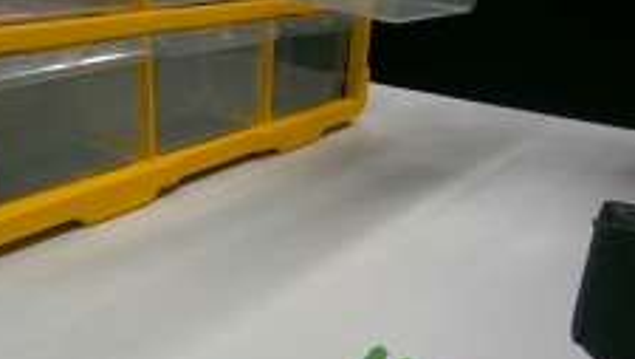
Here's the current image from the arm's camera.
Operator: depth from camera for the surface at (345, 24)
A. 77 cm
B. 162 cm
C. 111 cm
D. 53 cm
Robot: D.
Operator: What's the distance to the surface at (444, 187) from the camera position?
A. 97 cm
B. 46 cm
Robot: B.
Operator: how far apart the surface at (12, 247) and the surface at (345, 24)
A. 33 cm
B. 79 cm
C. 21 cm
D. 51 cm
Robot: A.
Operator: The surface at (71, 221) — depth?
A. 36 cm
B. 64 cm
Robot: A.
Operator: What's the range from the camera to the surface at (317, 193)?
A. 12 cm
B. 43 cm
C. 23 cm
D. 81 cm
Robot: B.
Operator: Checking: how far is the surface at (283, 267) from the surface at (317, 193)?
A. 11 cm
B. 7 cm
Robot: A.
